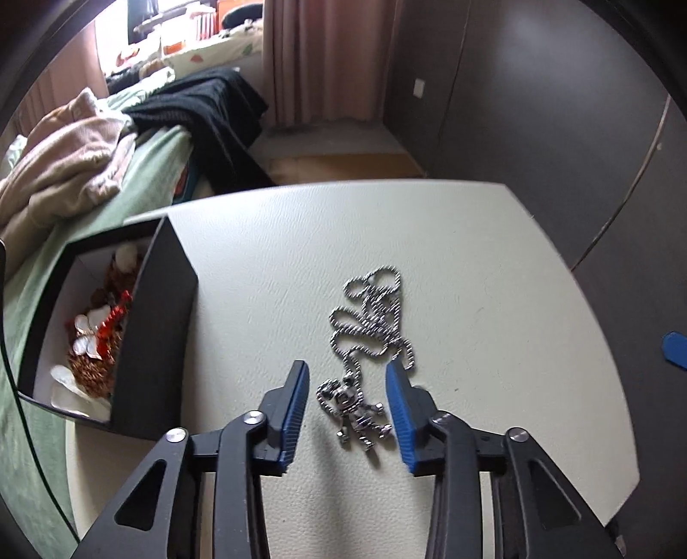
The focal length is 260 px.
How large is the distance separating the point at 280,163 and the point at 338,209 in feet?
3.446

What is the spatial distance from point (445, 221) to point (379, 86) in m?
1.450

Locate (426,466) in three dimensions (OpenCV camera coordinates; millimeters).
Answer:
(23, 47, 61)

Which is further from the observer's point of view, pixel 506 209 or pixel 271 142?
pixel 271 142

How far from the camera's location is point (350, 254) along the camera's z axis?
183 mm

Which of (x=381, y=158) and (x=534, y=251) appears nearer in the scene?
(x=534, y=251)

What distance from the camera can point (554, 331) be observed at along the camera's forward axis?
0.153 m

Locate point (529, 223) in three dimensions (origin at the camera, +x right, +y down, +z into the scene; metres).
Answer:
(0.192, -0.078, 0.219)

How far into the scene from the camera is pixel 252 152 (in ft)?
3.665

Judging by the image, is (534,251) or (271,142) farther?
(271,142)

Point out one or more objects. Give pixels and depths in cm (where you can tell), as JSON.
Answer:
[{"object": "black box", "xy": [154, 326], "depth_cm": 10.3}, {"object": "silver ball-chain necklace", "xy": [371, 315]}, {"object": "white table", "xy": [493, 267], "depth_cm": 18.4}, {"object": "small figure pendant", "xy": [354, 414], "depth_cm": 12.4}, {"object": "green sheet", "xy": [141, 164], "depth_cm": 28.7}]

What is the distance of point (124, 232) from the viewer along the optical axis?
0.380ft

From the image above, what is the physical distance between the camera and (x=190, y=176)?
47.5cm

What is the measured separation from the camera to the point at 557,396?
0.127 metres

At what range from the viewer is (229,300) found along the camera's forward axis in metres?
0.158

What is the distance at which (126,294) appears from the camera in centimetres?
9.9

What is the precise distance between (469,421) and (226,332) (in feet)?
0.489

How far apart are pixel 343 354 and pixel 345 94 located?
1537mm
